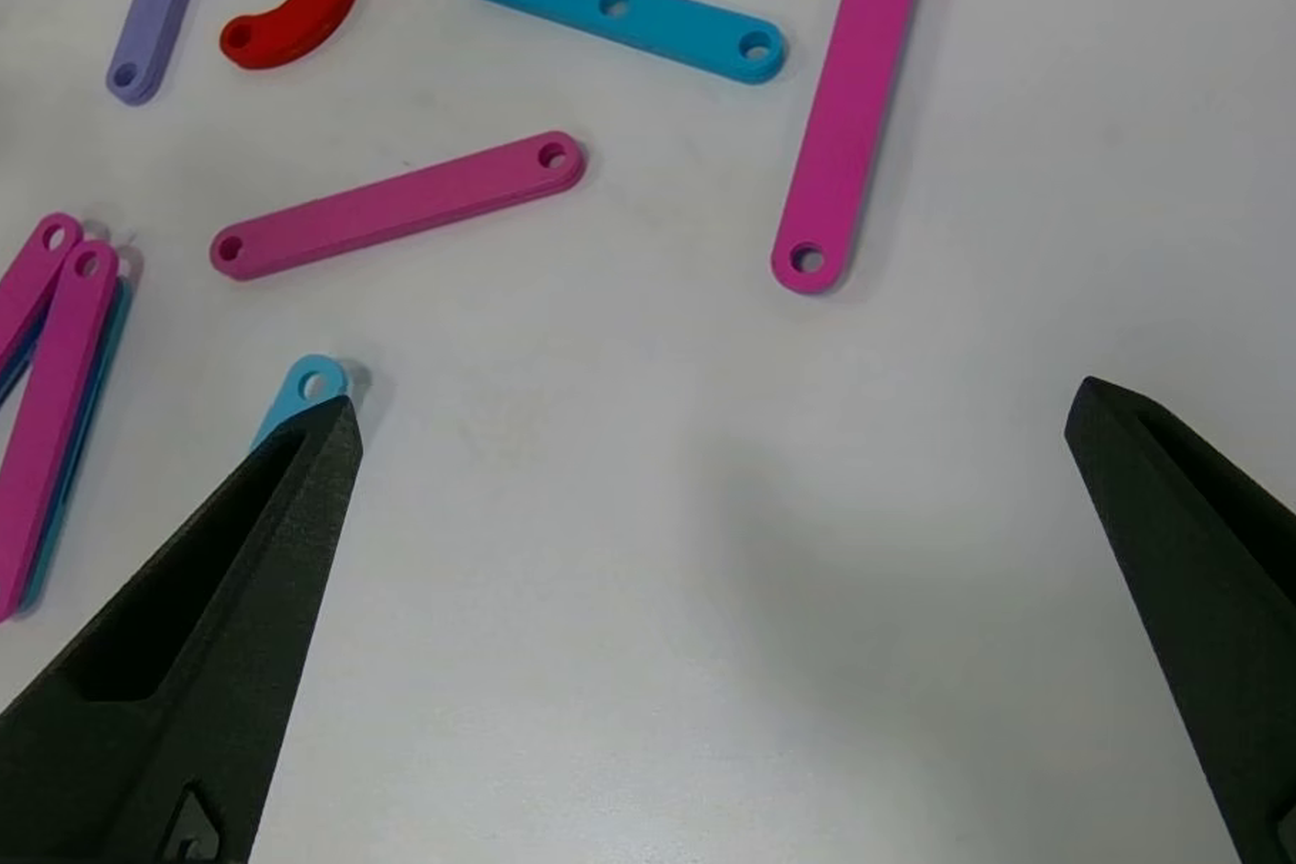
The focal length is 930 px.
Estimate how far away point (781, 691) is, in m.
0.24
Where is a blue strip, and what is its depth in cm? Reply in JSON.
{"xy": [722, 41], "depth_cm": 28.3}
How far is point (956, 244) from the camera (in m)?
0.26
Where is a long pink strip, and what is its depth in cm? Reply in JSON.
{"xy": [823, 205], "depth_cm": 25.7}
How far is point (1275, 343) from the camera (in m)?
0.23
